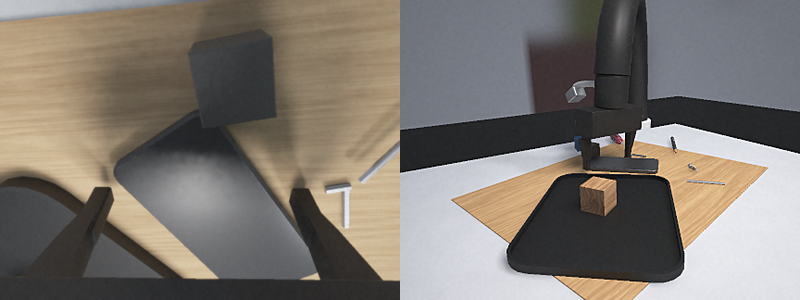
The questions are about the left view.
Query: how far away is the phone near (215,202) from the camera in this shot
[cm] Use a full sentence.
Result: The photo places the phone near (215,202) at a depth of 15.6 cm.
Query: What's the depth to the cube near (234,78)? [cm] Use a full sentence.
Result: In this image, the depth of the cube near (234,78) is roughly 9.6 cm.
Query: Is the hex key near (344,200) at less than 30 cm from the camera? Write 1 for yes and 0 for no.
Result: 1
